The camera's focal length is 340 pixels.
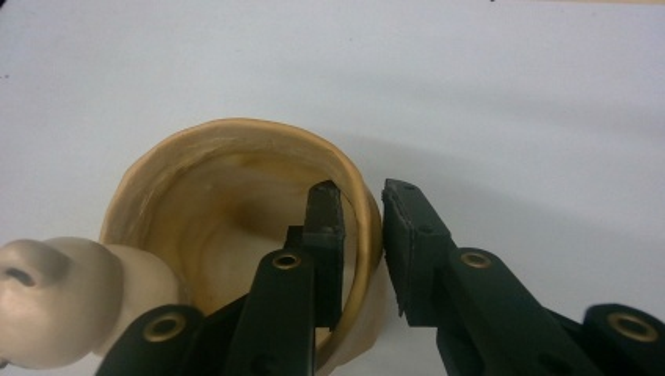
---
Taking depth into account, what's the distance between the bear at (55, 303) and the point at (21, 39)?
About 31.2 centimetres.
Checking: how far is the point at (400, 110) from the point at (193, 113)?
About 12.1 centimetres.
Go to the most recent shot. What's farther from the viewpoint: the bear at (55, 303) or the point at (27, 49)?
The point at (27, 49).
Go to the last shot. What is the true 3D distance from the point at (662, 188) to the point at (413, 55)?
About 11.7 centimetres.
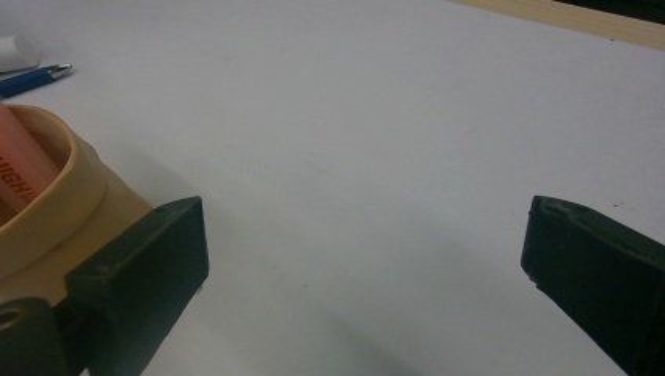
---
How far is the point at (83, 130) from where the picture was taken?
About 24.4 centimetres.
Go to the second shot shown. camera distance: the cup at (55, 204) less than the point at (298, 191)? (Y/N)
Y.
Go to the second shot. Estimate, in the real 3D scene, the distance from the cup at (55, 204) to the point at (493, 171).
About 20.9 centimetres.
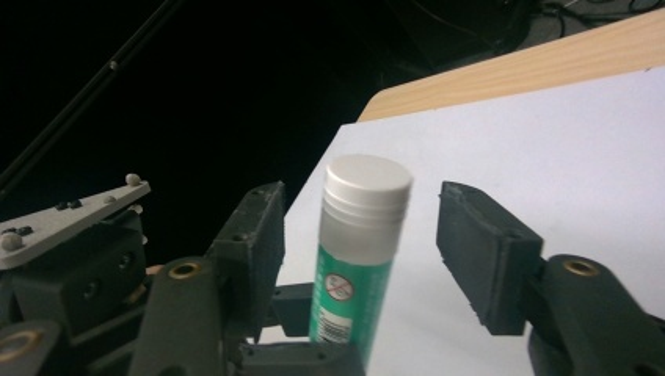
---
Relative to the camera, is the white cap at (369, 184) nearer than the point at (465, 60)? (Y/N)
Y.
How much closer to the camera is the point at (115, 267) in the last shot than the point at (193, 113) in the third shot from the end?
5.4 centimetres.
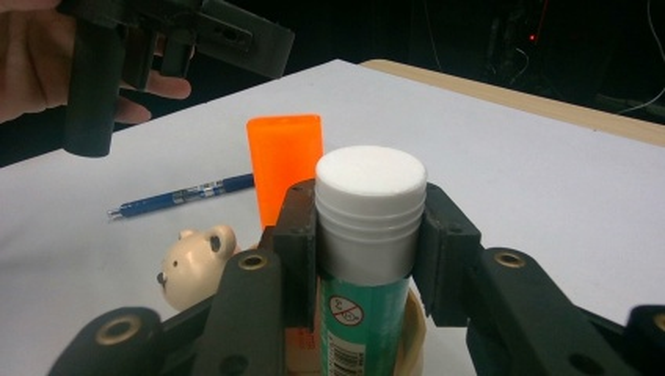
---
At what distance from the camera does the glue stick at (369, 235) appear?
About 7.9 centimetres.
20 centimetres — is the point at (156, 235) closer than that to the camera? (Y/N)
N.
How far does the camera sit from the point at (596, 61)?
About 127.5 centimetres.
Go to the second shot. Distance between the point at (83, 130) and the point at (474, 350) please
About 28.2 centimetres.
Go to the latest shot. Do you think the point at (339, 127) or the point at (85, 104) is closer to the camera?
The point at (85, 104).
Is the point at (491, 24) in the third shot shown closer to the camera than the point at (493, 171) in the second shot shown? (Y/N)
N.
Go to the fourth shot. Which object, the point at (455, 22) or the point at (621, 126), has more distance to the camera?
The point at (455, 22).
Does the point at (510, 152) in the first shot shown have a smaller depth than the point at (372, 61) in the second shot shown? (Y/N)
Y.
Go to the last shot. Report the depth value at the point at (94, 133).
About 20.7 centimetres.
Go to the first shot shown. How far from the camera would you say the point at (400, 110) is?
About 16.7 centimetres.
